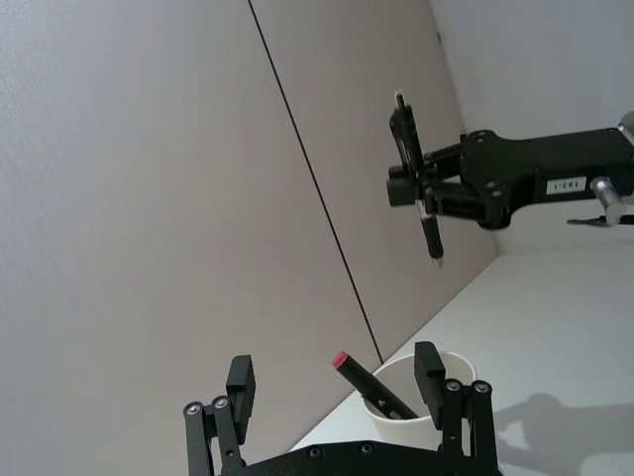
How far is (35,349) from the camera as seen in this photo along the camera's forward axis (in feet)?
1.044

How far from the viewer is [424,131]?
2.244 ft

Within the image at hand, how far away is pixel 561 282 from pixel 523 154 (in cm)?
47.5

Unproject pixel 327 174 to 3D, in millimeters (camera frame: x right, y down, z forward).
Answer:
(12, -80, 542)

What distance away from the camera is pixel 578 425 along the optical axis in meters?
0.357

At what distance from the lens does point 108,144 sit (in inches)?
14.70

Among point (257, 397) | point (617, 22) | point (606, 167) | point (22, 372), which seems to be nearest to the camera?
point (606, 167)

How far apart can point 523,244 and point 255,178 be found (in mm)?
579

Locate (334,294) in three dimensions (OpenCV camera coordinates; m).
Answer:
(0.021, 0.084, 0.529)

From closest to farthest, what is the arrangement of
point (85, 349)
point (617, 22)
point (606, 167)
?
point (606, 167) → point (85, 349) → point (617, 22)

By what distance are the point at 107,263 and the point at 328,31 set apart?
427 mm

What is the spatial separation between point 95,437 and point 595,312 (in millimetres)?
597

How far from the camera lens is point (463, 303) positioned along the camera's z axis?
66.7 centimetres

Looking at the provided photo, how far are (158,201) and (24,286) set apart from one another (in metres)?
0.134

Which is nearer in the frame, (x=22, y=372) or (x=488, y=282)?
(x=22, y=372)

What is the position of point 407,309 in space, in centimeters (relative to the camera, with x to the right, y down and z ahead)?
(14.1, 12.3, 62.0)

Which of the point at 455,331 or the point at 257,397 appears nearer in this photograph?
the point at 257,397

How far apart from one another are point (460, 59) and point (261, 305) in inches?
22.82

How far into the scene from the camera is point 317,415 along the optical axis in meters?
0.486

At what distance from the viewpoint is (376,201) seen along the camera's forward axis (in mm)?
598

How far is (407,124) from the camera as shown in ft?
0.843

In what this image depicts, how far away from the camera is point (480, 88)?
705 mm

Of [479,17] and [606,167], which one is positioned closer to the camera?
[606,167]
